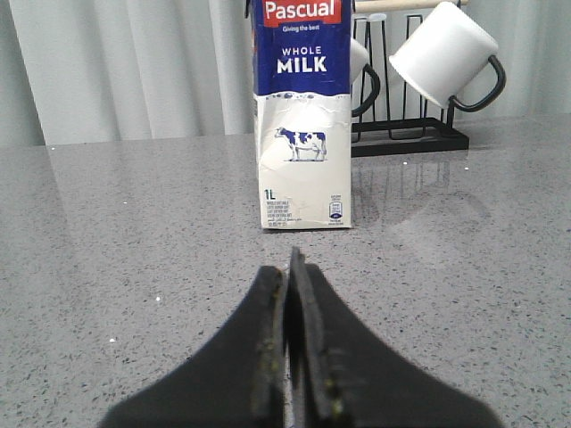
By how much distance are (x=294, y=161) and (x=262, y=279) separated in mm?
241

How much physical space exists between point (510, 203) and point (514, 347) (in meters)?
0.20

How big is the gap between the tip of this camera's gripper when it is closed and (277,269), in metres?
0.02

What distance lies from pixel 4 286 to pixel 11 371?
4.02 inches

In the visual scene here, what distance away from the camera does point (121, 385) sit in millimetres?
221

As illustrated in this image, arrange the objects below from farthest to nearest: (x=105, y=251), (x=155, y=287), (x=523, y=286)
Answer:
(x=105, y=251)
(x=155, y=287)
(x=523, y=286)

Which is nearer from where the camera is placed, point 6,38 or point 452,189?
point 452,189

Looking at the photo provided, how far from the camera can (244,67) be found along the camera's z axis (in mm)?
681

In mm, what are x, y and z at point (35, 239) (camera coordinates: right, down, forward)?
(-217, 37, 385)

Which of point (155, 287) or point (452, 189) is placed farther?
point (452, 189)

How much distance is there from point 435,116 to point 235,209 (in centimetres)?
39.4

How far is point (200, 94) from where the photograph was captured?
2.322 feet

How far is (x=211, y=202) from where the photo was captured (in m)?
0.44

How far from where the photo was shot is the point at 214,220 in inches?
15.66

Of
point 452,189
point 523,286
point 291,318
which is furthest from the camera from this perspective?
point 452,189

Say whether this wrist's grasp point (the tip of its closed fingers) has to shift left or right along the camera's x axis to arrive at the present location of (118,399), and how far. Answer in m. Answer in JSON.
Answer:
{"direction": "left", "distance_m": 0.080}

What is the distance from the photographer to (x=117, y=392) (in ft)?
0.71

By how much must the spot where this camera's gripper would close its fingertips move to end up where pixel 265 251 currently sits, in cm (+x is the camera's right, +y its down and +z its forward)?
(-1.5, 0.9, 22.2)

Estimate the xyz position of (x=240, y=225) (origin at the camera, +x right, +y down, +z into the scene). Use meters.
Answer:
(-0.040, 0.025, 0.386)

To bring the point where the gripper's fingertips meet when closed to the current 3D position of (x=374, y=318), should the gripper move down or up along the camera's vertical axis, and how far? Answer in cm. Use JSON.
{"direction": "down", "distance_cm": 3.8}

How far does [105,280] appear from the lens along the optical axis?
1.032 feet

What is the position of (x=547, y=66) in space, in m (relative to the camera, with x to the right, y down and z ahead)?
(0.406, -0.202, 0.689)

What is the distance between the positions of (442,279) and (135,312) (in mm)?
197

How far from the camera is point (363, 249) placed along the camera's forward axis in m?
0.33

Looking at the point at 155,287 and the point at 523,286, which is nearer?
the point at 523,286

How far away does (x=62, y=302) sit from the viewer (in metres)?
0.29

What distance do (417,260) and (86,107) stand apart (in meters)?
0.58
